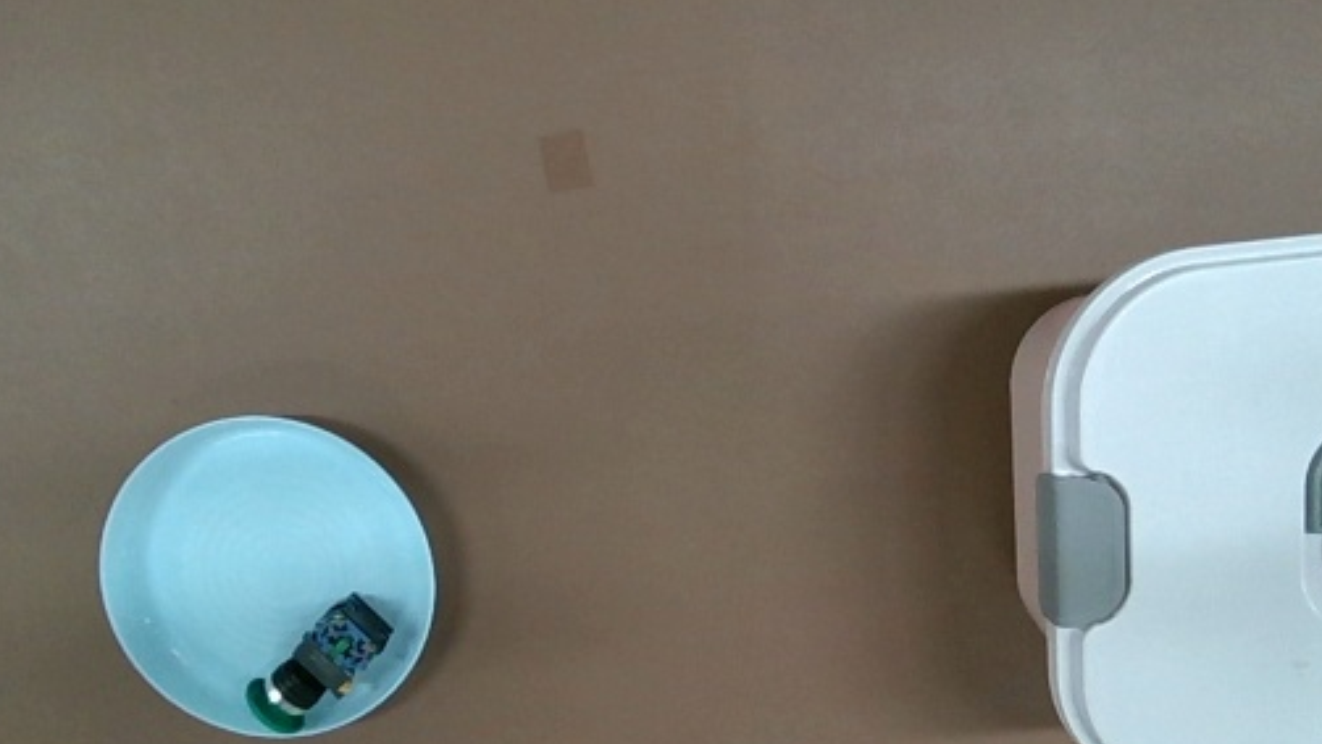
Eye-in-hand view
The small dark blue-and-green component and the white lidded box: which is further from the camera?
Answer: The small dark blue-and-green component is the farther one.
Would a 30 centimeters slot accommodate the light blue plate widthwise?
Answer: Yes
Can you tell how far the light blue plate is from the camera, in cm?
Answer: 57.7 centimeters or so.
